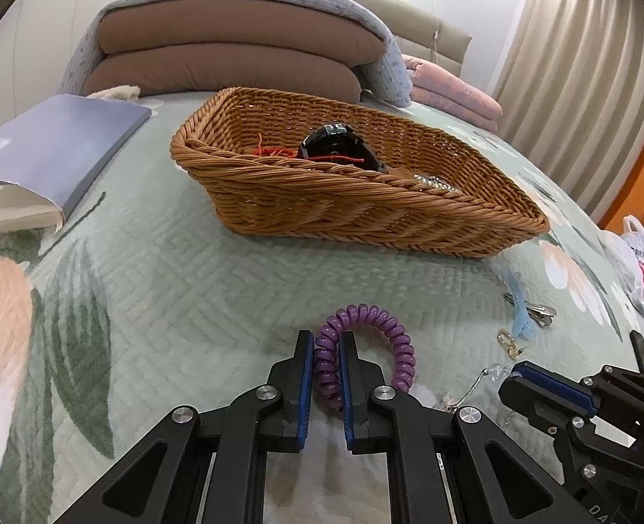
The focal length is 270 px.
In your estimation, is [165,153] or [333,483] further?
[165,153]

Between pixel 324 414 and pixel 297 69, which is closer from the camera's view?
pixel 324 414

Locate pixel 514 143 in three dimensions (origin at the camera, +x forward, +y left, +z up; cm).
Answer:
(155.8, -144.1, 90.1)

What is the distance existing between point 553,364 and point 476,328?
8.9cm

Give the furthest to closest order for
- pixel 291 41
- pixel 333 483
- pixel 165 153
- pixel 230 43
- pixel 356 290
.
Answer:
1. pixel 291 41
2. pixel 230 43
3. pixel 165 153
4. pixel 356 290
5. pixel 333 483

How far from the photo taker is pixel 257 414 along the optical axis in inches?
2.74

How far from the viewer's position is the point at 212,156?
0.11 metres

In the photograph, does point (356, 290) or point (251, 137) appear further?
point (251, 137)

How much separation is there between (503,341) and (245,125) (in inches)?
11.41

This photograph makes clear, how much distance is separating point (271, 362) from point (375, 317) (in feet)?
0.18

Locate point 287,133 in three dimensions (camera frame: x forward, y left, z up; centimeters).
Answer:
(25.6, 3.5, 13.0)

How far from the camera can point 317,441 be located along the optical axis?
0.10 metres

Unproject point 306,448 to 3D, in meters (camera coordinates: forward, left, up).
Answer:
(0.093, 0.007, -0.076)

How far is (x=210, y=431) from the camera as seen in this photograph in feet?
0.21

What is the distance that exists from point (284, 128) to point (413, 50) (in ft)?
5.77

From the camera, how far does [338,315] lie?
129mm

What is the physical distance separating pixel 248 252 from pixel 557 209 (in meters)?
0.75

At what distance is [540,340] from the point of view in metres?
0.17

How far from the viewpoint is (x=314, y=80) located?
0.49m

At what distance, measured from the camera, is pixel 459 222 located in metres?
0.16

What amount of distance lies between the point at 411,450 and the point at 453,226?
14.9 cm

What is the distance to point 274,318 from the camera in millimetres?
135

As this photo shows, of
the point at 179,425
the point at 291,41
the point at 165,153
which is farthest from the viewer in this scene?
the point at 291,41
